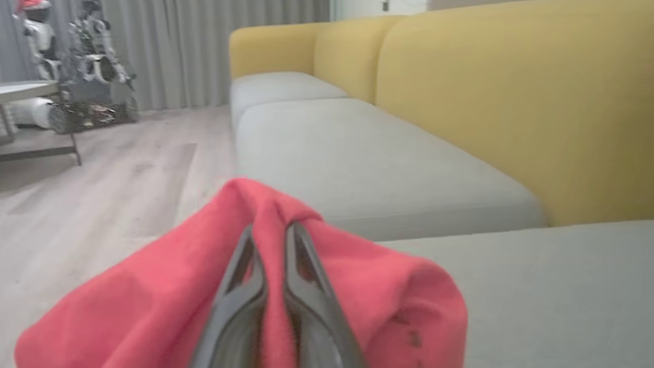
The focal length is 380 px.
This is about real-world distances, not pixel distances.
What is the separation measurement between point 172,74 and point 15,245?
2647mm

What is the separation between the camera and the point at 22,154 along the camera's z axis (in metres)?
1.95

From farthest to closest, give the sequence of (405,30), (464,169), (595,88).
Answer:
(405,30) > (464,169) > (595,88)

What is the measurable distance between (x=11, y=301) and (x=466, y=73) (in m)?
1.38

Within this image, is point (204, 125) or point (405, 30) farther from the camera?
point (204, 125)

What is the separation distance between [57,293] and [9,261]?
1.046 feet

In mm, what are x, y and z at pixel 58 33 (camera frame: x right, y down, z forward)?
(-2346, -1334, 3069)

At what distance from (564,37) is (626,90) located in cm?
17.2

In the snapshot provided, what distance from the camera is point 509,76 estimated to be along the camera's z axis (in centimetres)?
91.1

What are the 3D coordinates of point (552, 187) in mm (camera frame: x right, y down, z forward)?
(437, 9, 804)

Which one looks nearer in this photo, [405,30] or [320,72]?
[405,30]

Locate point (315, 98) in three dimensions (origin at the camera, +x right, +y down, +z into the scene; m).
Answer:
(-0.055, -0.386, 1.759)

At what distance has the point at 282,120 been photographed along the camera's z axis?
1.25m

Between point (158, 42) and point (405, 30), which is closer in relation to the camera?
point (405, 30)

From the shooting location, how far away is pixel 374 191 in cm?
72.8

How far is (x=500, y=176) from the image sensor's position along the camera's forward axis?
843mm

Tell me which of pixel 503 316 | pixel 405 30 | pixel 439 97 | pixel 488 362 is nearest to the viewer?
pixel 488 362

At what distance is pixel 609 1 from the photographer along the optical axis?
750mm

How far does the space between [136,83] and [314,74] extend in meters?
1.78

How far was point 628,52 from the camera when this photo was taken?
67.1 centimetres

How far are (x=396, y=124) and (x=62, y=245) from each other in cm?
118.4

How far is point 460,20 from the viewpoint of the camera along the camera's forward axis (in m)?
1.15

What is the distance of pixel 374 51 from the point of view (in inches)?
67.98
